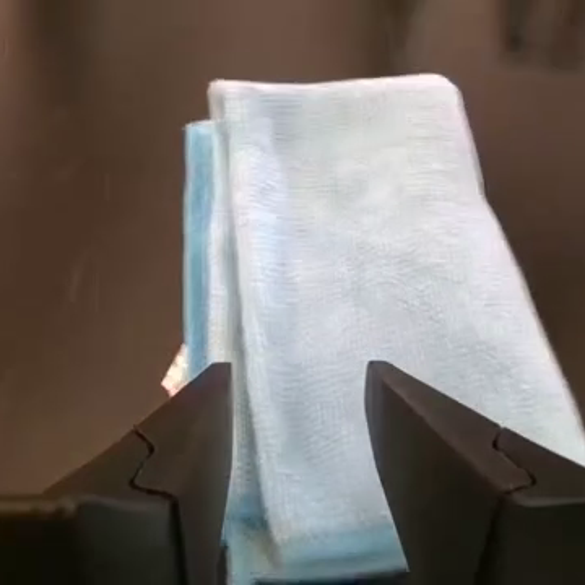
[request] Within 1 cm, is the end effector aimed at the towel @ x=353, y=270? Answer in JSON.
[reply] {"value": false}
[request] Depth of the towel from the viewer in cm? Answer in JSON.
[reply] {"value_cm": 15.5}
